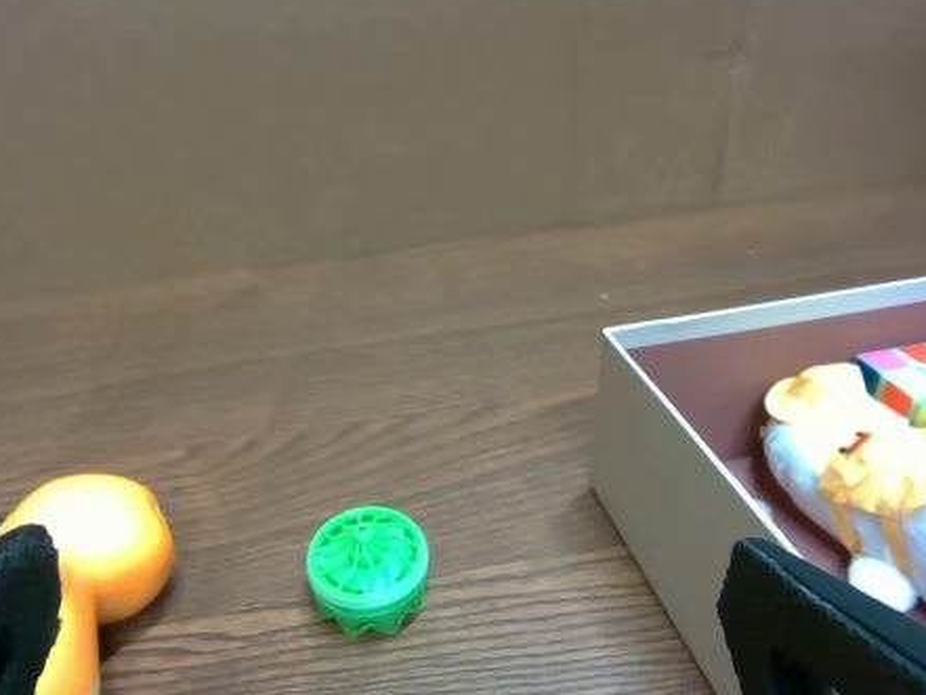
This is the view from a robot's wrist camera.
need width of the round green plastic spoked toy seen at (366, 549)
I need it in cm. Looks like 4.9 centimetres.
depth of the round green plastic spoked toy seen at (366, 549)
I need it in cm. 28.8 centimetres.
